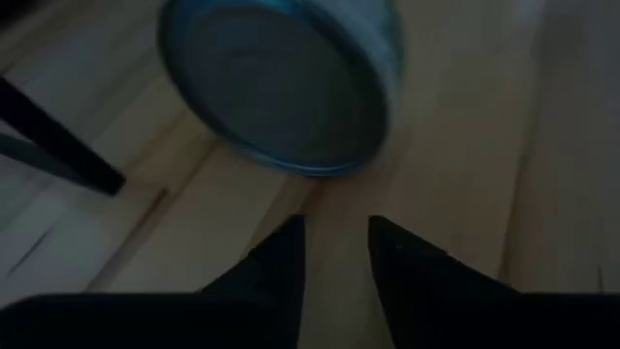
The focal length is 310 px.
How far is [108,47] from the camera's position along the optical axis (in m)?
0.22

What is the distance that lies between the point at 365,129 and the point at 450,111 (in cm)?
7.0

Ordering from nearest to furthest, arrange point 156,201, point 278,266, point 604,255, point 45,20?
point 278,266, point 604,255, point 156,201, point 45,20

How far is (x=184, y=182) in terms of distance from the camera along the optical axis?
0.15m

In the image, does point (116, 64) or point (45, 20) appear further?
point (45, 20)

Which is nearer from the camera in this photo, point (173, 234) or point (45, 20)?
point (173, 234)

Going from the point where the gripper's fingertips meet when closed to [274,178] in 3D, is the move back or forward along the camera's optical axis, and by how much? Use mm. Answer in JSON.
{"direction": "forward", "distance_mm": 36}

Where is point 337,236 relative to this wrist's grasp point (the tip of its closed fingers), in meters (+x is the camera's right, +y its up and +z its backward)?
(0.000, -0.005, -0.019)

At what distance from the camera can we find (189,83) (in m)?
0.12

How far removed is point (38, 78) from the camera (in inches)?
8.12

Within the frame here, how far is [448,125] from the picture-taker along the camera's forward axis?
0.15m

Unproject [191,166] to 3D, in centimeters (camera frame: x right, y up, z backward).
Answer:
(-6.0, 0.6, -15.5)

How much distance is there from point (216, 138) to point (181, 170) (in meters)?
0.02

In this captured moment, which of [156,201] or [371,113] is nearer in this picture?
[371,113]

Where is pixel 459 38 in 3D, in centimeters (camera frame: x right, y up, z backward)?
(8.6, 8.1, -18.2)

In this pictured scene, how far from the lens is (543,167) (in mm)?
135

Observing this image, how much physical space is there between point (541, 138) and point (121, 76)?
23.7cm

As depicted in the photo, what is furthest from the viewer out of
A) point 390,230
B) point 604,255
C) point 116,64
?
point 116,64

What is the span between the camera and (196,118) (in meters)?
0.17

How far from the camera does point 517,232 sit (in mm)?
122

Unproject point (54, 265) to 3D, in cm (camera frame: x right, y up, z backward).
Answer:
(-11.2, -3.8, -13.5)

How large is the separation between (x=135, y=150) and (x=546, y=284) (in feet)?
0.63

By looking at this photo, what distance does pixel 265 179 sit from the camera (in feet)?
0.48

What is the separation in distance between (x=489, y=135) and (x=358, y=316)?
0.333ft

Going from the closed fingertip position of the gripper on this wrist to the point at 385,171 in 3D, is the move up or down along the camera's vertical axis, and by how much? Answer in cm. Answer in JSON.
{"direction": "up", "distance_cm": 2.2}

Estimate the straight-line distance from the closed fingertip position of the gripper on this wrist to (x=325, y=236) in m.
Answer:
0.02

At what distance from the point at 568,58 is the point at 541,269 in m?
0.12
